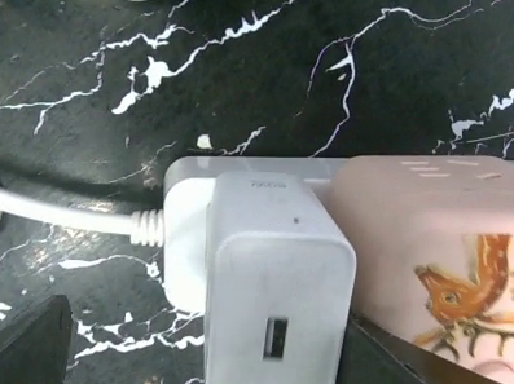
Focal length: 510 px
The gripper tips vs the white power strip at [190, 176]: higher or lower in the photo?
The gripper tips are lower in the photo.

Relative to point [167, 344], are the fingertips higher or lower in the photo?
The fingertips are higher in the photo.

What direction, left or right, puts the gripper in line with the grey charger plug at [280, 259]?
To bring the tool in line with the grey charger plug, nudge it right.

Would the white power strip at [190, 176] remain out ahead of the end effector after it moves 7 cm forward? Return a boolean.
false

